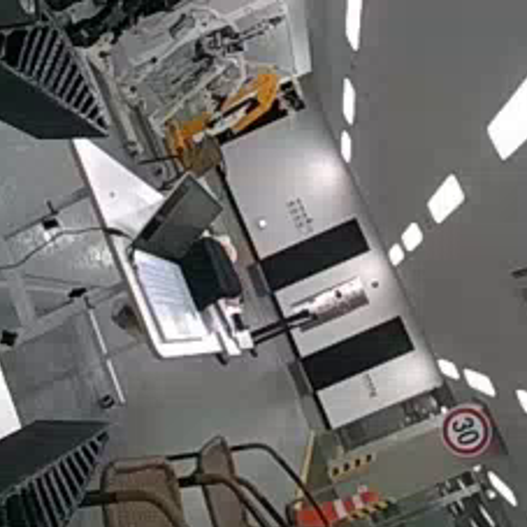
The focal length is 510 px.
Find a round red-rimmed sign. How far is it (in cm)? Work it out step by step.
Position in the image: (467, 430)
Edge pixels: (467, 405), (467, 456)
Apparent size = 456 - 405 = 51 px
Real size ~ 47.0 cm
Depth = focal length * real size / apparent size = 510 * 47.0 / 51 = 470.0 cm
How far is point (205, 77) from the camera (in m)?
4.874
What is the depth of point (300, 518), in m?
4.542
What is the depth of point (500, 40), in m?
3.177
